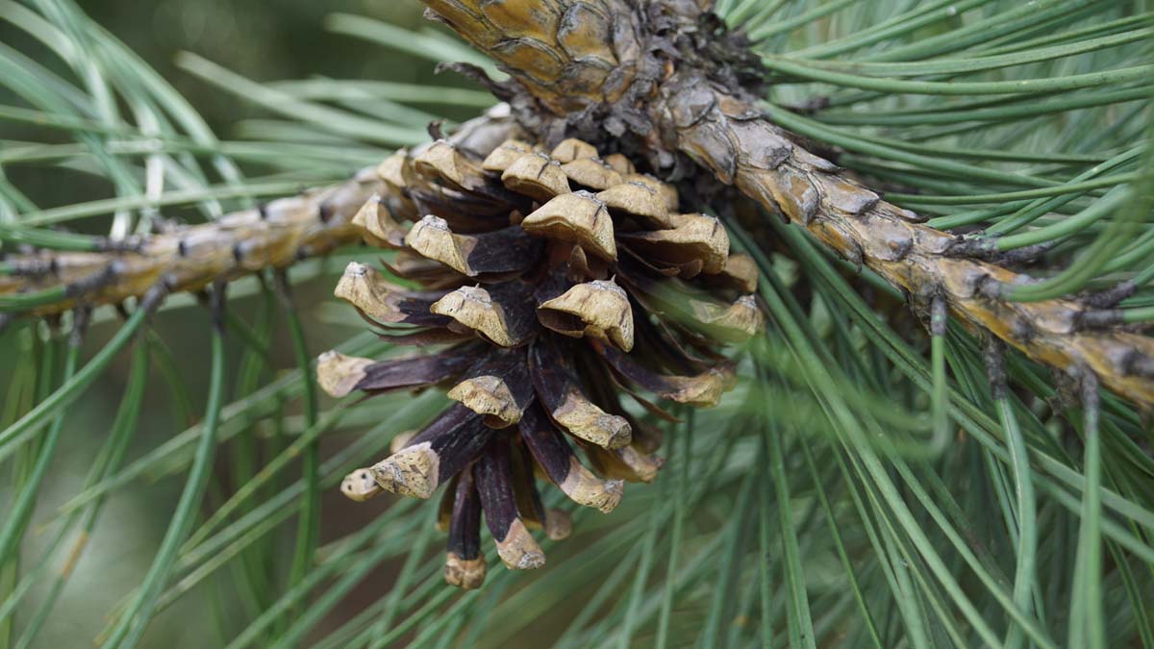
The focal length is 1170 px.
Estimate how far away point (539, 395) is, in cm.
16.9
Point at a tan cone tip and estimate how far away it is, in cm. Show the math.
Position in the image: (596, 312)
Edge pixels: (546, 300), (633, 326)
Size in pixels = sqrt((633 - 546)^2 + (326 - 300)^2) = 91 px
Real size ≈ 1.2 cm
Depth = focal length * real size / size in pixels = 1170 * 1.2 / 91 = 15.4 cm
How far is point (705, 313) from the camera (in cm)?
16.9
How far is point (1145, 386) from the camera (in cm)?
13.7
